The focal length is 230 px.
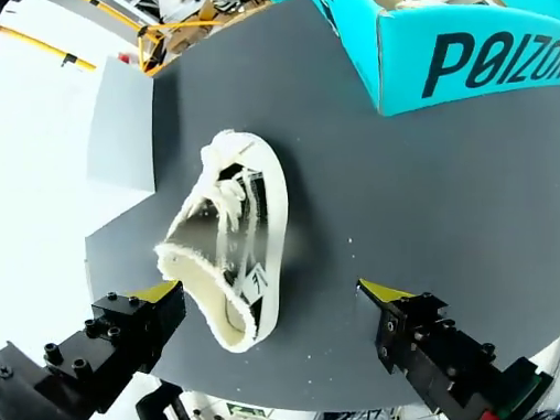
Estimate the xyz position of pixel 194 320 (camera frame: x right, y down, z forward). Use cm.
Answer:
(-13.2, 17.5, 32.0)

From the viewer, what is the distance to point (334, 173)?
0.26 metres

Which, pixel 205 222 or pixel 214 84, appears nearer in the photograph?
pixel 205 222

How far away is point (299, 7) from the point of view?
289 millimetres

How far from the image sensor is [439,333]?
0.06 metres

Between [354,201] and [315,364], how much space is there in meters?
0.21

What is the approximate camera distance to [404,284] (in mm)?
216

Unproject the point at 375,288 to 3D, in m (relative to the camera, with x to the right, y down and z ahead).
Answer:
(0.046, 0.038, 0.101)

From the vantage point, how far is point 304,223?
26.5 centimetres

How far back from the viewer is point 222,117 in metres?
0.33

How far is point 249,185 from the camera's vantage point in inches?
9.16

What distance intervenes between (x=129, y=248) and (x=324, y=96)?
44.6 centimetres

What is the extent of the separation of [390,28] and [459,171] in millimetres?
174

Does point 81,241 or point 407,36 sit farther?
point 81,241

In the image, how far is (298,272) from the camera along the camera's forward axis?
10.38 inches

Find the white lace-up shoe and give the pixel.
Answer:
(230, 255)

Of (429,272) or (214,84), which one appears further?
(214,84)

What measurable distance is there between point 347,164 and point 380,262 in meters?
0.11
